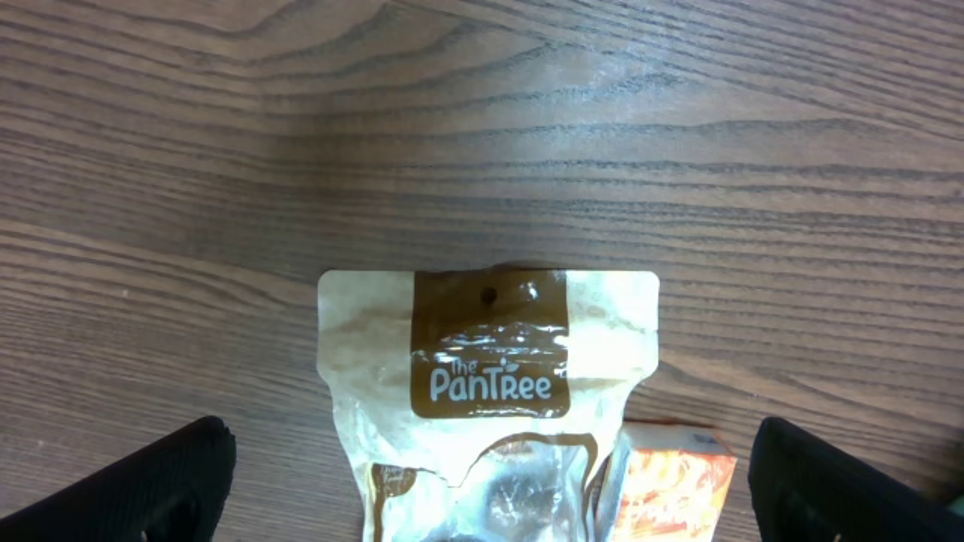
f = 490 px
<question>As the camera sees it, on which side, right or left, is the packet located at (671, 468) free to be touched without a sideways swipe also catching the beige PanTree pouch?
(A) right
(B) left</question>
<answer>A</answer>
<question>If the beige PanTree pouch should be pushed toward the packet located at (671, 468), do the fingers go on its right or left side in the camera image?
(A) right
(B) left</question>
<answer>B</answer>
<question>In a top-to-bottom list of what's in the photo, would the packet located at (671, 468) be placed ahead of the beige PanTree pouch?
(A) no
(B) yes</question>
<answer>A</answer>
